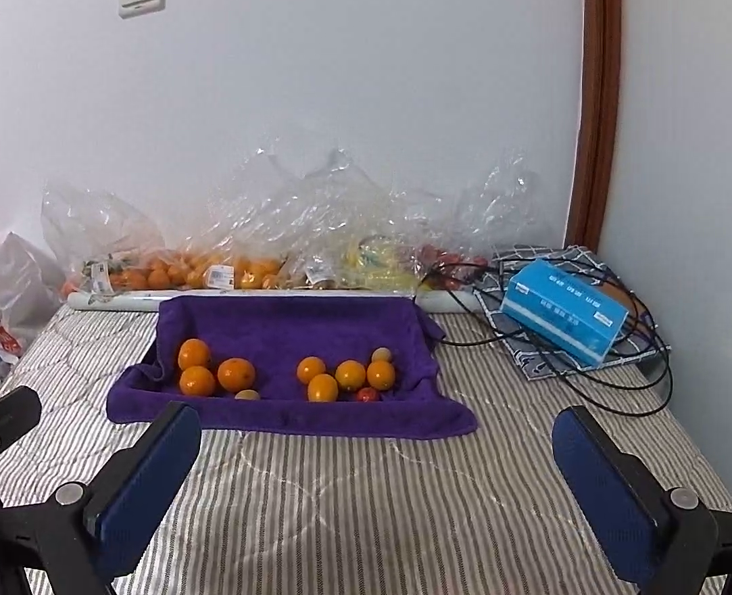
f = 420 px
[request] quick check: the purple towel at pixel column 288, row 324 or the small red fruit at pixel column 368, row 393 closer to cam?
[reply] the small red fruit
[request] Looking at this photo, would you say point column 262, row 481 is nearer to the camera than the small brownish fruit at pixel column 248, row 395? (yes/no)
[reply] yes
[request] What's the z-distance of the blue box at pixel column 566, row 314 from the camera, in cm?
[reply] 46.8 centimeters
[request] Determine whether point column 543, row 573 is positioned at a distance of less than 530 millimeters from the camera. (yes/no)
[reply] yes
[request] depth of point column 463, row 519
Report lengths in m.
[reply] 0.314 meters
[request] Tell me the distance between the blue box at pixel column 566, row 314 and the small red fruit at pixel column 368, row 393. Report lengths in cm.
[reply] 25.9 centimeters
